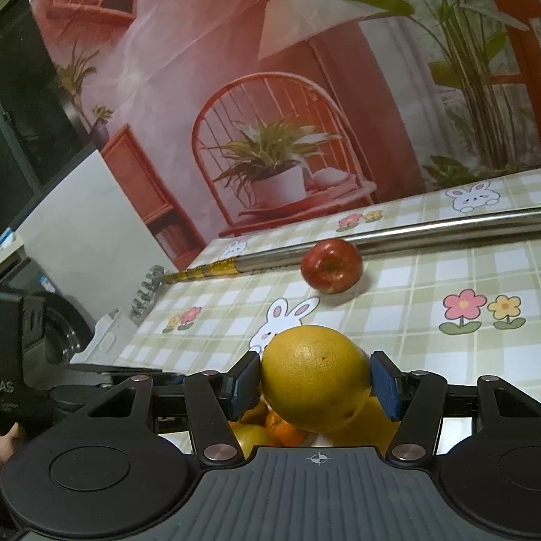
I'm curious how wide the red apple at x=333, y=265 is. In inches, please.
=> 2.6 inches.
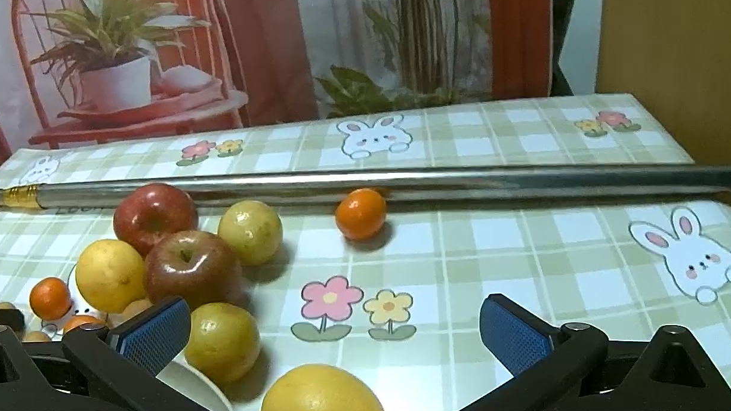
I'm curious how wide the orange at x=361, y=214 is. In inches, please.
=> 1.6 inches.
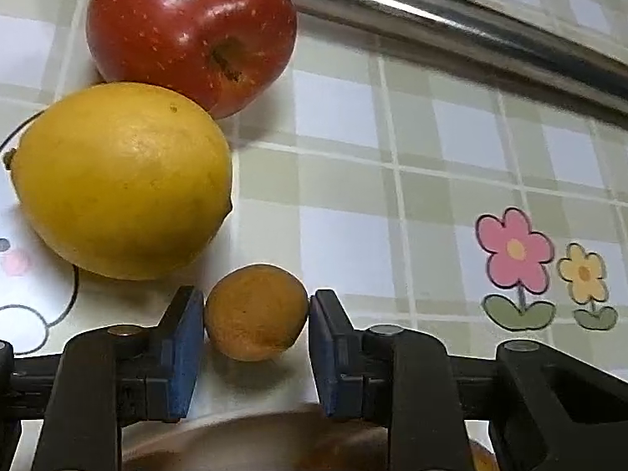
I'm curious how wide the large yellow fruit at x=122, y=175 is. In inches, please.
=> 2.2 inches.
